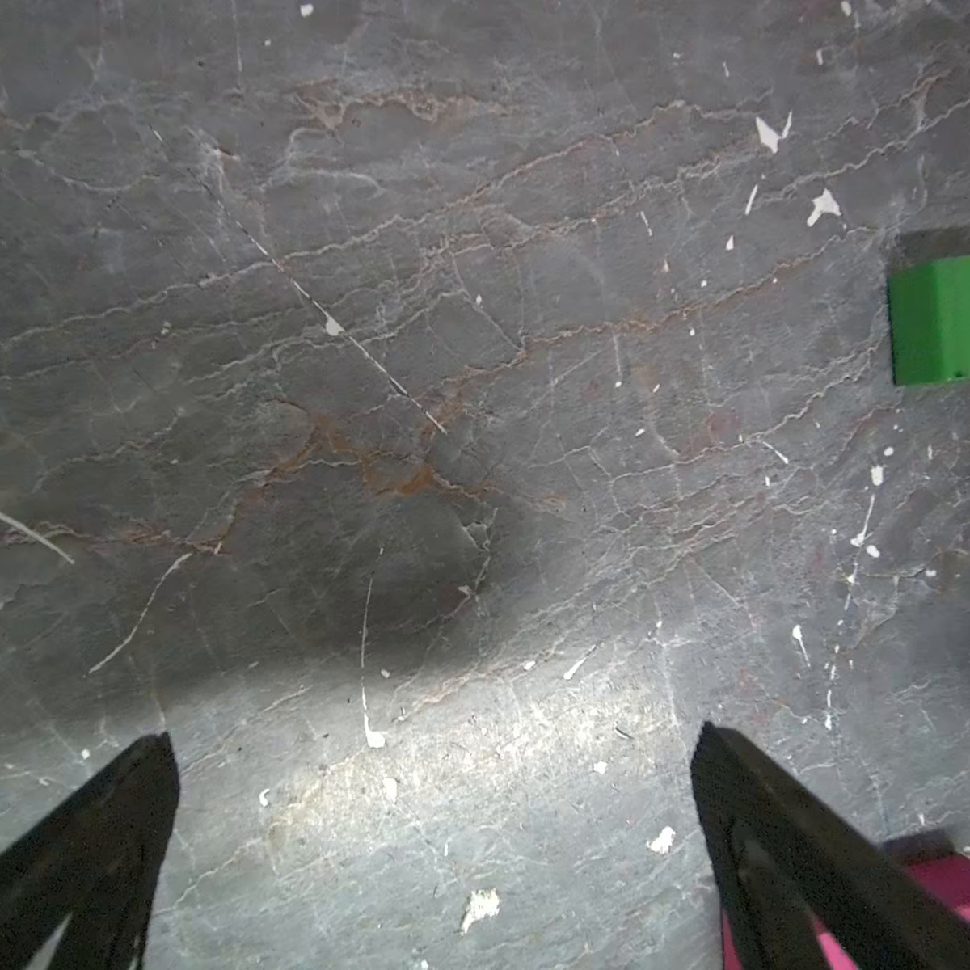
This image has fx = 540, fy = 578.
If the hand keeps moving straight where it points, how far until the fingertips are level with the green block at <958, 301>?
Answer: 8.2cm
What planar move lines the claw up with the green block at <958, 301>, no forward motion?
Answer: right 13.7cm and up 6.0cm
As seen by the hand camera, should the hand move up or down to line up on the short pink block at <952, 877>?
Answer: down
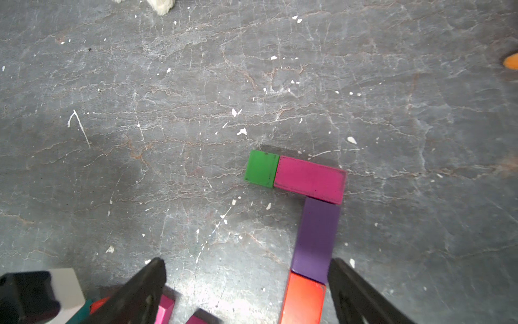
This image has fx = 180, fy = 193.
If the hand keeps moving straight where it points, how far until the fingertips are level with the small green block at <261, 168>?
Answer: 9.2cm
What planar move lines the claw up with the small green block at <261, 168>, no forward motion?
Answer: right 1.0cm and up 0.5cm
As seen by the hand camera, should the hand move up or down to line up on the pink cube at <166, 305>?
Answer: down
